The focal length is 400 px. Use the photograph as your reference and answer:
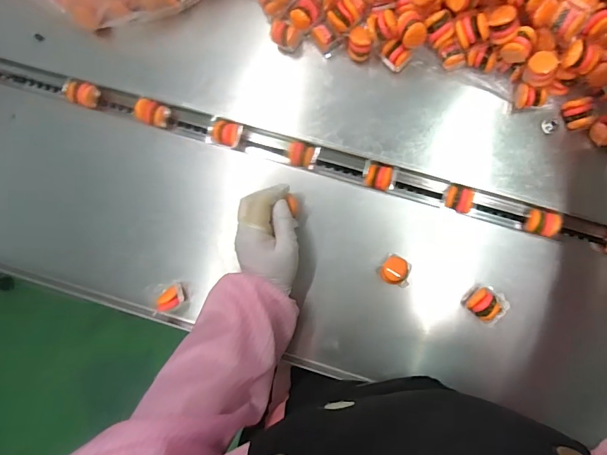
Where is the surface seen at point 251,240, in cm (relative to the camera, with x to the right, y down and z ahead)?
(-5.4, 1.5, 44.5)

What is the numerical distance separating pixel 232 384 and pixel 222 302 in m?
0.09

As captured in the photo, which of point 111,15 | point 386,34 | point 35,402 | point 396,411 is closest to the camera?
point 396,411

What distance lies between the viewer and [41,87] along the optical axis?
603mm

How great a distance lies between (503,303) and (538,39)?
299mm

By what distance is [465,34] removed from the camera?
43.5cm

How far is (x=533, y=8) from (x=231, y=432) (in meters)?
0.53

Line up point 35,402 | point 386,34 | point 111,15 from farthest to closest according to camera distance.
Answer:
point 35,402, point 111,15, point 386,34

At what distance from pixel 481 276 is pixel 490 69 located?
9.58 inches

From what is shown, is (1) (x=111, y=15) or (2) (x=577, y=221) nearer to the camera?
(2) (x=577, y=221)

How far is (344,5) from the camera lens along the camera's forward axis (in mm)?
461

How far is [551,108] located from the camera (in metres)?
0.46

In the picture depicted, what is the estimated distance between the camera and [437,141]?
0.49 metres

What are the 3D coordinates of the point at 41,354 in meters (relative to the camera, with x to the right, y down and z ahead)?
(-1.103, 0.547, 1.813)

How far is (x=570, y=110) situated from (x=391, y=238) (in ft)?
0.83

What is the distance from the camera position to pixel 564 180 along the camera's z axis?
0.46 meters

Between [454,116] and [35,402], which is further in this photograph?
[35,402]

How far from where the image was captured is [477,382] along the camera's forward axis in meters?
0.45

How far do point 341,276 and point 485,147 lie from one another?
241mm

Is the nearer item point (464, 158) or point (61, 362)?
point (464, 158)

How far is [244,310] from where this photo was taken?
0.43 meters

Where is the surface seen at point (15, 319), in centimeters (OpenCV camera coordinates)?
(-110.7, 36.4, 166.8)

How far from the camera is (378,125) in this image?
0.50 m
